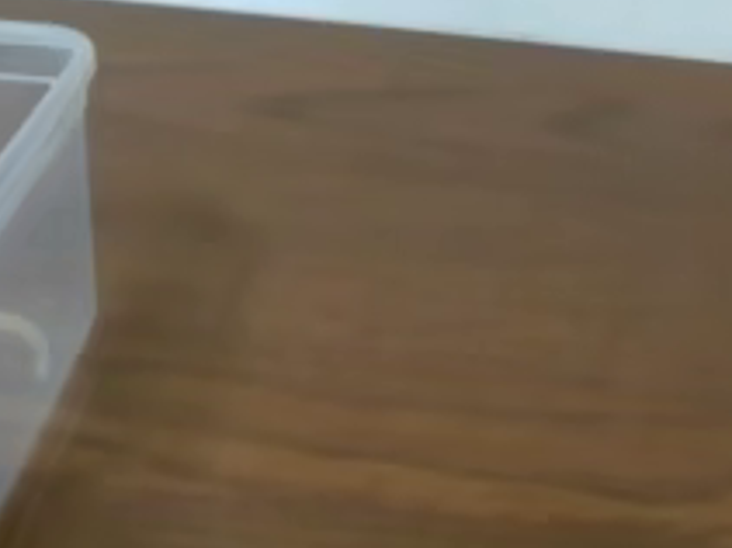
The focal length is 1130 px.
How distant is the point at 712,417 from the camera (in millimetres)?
353

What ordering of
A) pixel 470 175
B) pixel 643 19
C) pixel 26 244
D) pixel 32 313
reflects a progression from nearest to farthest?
pixel 26 244 → pixel 32 313 → pixel 470 175 → pixel 643 19

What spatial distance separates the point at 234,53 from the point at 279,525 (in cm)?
32.2

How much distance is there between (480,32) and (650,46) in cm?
9.1

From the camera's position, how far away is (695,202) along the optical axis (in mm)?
465

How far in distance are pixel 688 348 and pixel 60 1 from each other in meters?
0.41

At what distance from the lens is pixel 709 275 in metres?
0.42

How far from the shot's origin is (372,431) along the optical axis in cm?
35.1

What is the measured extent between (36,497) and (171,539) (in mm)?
43

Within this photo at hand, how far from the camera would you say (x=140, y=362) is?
0.38 metres

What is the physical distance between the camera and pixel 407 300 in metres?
0.41

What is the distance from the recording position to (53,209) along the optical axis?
0.32 meters

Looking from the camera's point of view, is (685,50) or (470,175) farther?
(685,50)

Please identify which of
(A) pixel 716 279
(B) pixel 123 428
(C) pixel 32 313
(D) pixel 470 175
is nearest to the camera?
(C) pixel 32 313

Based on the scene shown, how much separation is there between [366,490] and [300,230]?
0.14m

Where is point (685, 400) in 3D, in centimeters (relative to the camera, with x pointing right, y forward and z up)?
(10.5, 36.0, -4.2)

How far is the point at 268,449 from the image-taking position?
1.131 ft

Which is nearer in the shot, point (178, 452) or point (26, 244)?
point (26, 244)

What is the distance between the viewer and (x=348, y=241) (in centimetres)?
44.1

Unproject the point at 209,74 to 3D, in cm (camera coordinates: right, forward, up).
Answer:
(-7.2, 55.9, 9.5)

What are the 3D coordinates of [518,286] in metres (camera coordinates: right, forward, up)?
(0.058, 0.416, -0.005)

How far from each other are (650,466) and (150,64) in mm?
340

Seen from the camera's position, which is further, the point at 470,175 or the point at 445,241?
the point at 470,175
